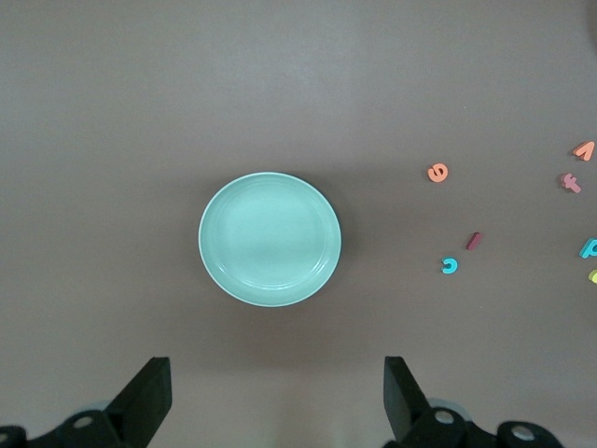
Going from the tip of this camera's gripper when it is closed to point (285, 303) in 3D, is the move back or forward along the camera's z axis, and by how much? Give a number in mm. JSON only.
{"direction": "forward", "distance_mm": 366}

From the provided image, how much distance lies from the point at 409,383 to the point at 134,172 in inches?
18.73

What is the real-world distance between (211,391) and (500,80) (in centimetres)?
64.0

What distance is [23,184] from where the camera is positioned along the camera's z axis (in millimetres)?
499

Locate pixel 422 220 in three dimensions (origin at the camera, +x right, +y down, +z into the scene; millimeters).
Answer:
(175, -10, 523)

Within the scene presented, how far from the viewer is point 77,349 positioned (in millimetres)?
580

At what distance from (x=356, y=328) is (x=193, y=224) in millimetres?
299

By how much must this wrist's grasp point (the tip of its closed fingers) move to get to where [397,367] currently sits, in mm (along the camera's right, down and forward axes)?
(47, -10, -29)

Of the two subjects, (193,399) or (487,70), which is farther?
(193,399)

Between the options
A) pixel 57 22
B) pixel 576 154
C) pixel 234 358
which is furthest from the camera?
pixel 234 358

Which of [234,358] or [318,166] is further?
[234,358]

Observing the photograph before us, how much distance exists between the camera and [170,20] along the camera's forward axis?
44.1cm

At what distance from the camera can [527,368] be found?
0.603 meters

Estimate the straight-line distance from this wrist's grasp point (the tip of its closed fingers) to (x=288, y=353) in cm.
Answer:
44.6

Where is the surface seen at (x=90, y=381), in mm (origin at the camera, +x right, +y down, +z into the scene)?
(-353, 256, 599)

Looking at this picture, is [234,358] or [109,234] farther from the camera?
[234,358]

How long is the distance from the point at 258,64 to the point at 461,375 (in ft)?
1.899

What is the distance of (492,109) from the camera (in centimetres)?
47.8

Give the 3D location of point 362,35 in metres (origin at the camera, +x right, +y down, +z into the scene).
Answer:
(0.076, -0.241, 0.449)

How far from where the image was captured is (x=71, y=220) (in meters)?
0.516

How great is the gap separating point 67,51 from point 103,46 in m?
0.046

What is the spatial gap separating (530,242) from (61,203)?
68.5cm

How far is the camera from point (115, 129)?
0.479m

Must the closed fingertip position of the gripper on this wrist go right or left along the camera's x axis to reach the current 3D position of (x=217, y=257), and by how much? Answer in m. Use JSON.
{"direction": "left", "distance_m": 0.110}

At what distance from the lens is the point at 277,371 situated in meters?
0.597

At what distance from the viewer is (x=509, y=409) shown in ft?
2.061

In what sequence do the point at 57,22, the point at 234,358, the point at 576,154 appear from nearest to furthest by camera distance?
the point at 57,22 → the point at 576,154 → the point at 234,358
